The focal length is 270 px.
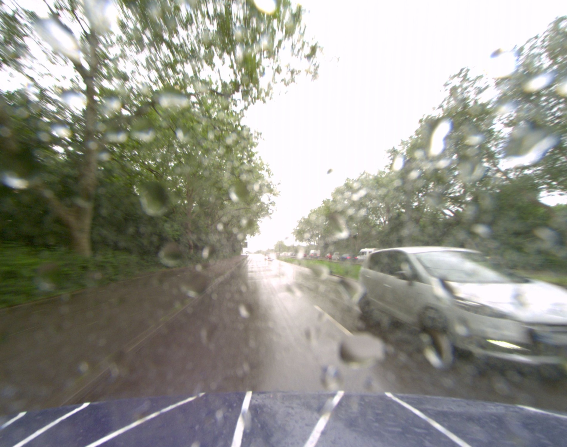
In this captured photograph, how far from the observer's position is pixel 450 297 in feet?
13.9

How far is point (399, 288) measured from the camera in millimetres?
5157

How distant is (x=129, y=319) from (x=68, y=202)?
1207cm

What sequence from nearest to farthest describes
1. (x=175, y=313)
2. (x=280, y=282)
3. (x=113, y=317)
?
(x=113, y=317), (x=175, y=313), (x=280, y=282)

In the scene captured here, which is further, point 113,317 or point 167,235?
point 167,235

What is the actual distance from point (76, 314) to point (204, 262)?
86.5 ft

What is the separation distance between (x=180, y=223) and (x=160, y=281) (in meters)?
10.8

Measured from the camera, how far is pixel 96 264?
10050 millimetres

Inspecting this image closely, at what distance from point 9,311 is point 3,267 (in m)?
1.16

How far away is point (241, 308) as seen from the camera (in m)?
7.86

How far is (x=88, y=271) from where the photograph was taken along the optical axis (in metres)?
9.45

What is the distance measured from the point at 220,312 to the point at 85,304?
4031mm

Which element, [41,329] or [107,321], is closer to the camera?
[41,329]

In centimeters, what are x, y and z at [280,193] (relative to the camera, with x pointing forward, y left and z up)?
(4149, 86, 432)

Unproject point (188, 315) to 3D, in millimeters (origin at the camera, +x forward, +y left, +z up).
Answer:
(6981, 2656, -2529)

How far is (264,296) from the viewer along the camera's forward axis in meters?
9.98

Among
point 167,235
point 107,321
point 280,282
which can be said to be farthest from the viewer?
point 167,235

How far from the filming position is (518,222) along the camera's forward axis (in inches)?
1237

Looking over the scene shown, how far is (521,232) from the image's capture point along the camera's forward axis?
106ft

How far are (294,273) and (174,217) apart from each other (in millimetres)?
12123

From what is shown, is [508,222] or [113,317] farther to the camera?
[508,222]

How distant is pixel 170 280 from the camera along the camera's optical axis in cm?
1377

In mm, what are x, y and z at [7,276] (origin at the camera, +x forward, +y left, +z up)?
(5767, 6830, -1273)
